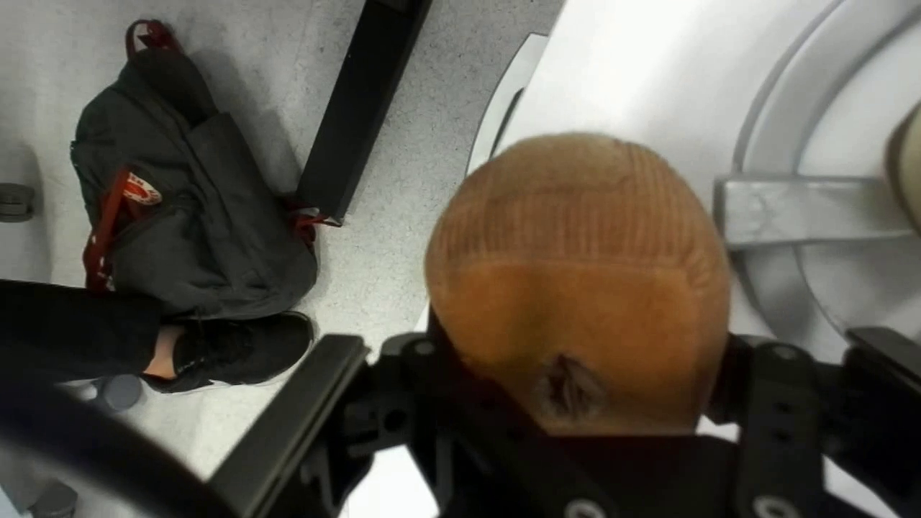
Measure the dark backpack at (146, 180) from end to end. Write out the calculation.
Actual size: about 32.6 cm
Edge pixels: (96, 97), (229, 318)
Size in pixels = sqrt((229 - 96)^2 + (318 - 97)^2) = 258 px
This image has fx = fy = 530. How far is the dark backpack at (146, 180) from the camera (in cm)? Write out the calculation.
Depth = focal length * actual size / size in pixels = 530 * 32.6 / 258 = 67.0 cm
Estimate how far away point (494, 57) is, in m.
0.600
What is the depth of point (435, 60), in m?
0.620
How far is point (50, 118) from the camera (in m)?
0.846
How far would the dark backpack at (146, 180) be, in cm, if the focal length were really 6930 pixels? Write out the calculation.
Depth = focal length * actual size / size in pixels = 6930 * 32.6 / 258 = 875.7 cm
